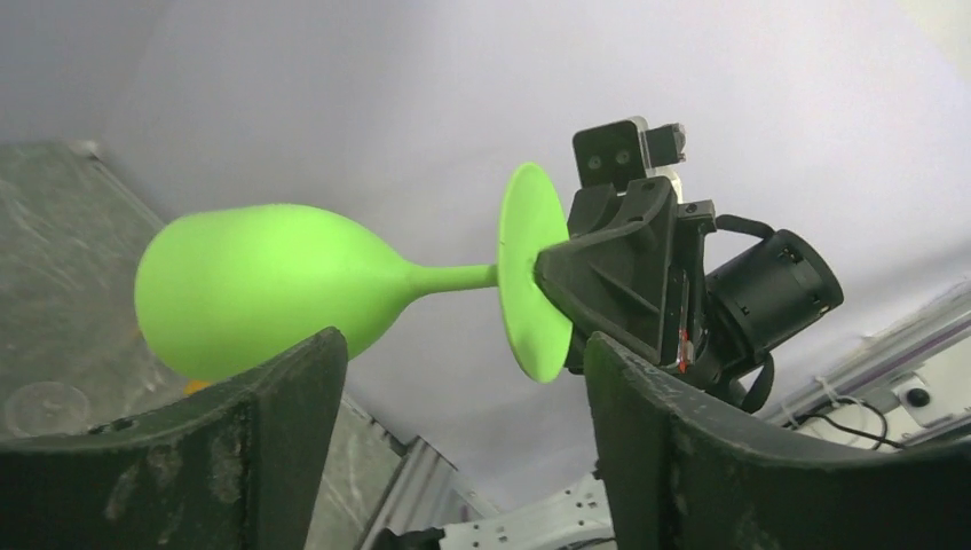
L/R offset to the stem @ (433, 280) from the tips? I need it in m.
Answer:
For the stem @ (433, 280): 0.013 m to the left.
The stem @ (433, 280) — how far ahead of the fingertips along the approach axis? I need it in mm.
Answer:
About 33 mm along the axis.
